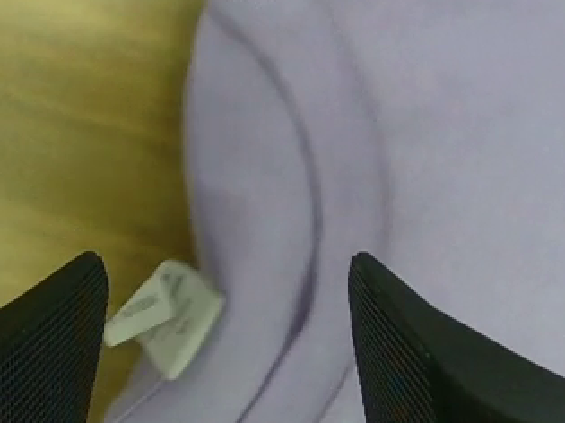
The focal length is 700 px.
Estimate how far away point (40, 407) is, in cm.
10.3
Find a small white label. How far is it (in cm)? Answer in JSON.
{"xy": [162, 318], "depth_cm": 19.0}
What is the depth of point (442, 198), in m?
0.210
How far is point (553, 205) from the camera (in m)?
0.216
